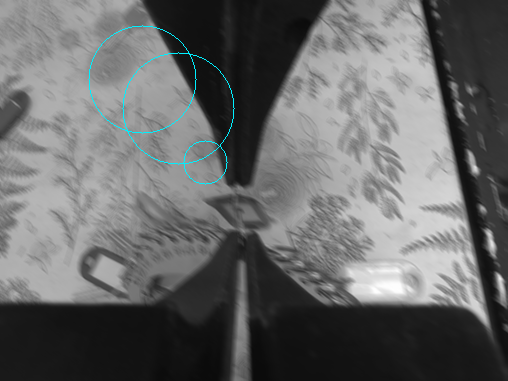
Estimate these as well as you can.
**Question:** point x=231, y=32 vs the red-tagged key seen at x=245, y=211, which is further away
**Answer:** The more distant is the red-tagged key seen at x=245, y=211.

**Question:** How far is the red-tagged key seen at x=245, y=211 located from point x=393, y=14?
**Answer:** Around 182 mm.

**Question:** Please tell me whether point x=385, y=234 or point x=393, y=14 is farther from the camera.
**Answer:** Point x=393, y=14, by depth.

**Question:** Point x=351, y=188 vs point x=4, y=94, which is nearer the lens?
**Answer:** Point x=351, y=188 is nearer.

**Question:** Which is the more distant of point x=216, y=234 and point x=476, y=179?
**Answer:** Point x=476, y=179, I'd say.

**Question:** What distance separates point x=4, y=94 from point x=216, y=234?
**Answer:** It comes to 254 mm.

